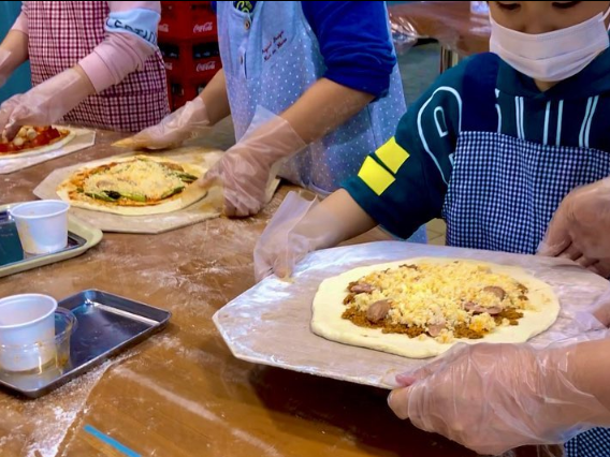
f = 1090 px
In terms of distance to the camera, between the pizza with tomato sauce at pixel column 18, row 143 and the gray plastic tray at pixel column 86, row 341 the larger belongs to the pizza with tomato sauce.
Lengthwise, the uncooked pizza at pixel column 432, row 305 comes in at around 25.6 centimeters.
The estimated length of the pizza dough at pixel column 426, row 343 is 25.2 centimeters.
